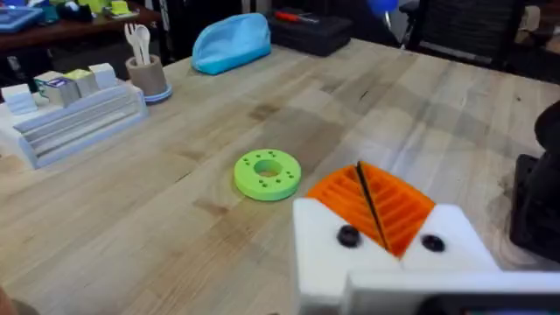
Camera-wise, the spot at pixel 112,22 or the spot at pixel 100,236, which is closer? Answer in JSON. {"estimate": "spot at pixel 100,236"}
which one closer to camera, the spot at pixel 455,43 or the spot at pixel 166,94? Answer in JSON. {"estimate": "spot at pixel 166,94"}
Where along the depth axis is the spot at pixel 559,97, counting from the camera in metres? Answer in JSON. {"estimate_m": 0.68}
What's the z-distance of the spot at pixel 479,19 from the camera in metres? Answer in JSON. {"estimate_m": 1.43}
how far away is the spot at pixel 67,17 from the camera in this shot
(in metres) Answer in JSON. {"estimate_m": 1.29}
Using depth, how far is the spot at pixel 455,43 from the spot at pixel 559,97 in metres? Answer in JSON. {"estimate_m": 1.01}
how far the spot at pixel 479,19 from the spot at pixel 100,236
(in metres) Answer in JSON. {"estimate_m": 1.71}
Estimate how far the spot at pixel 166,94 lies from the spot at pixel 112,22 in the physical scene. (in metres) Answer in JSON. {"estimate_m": 0.99}
